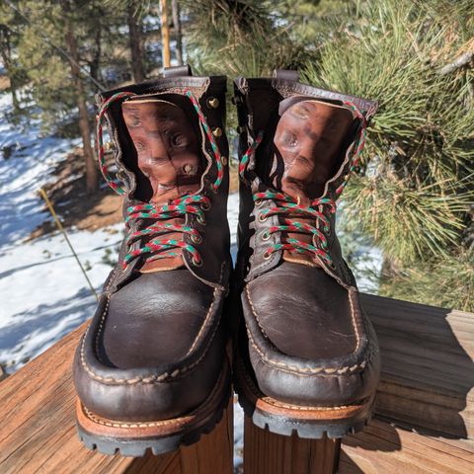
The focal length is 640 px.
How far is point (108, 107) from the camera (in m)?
0.556
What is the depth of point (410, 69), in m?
0.745
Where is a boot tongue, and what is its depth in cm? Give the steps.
Position in the image: (163, 160)
Edge pixels: (155, 99), (173, 269)
Span in pixels = √((173 − 155)² + (269 − 99)²) = 171 px
Actual span ≈ 15.2 cm
Depth = focal length × actual span / span in pixels = 640 × 15.2 / 171 = 56.9 cm
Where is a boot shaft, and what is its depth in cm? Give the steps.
Position in the image: (172, 172)
Edge pixels: (166, 71), (199, 278)
Span in pixels = √((199 − 166)² + (278 − 71)²) = 210 px
Actual span ≈ 18.8 cm
Depth = focal length × actual span / span in pixels = 640 × 18.8 / 210 = 57.3 cm
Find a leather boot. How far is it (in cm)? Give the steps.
Position in the image: (160, 274)
Edge pixels: (142, 454), (178, 69)
Span in pixels = √((178 − 142)² + (454 − 69)²) = 387 px
Actual span ≈ 32.1 cm
Depth = focal length × actual span / span in pixels = 640 × 32.1 / 387 = 53.1 cm
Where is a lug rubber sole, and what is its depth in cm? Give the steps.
Position in the image: (157, 429)
Edge pixels: (84, 442), (224, 409)
Span in pixels = √((224 − 84)² + (442 − 409)²) = 144 px
Actual span ≈ 10.3 cm
Depth = focal length × actual span / span in pixels = 640 × 10.3 / 144 = 45.8 cm
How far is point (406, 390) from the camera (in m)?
0.546
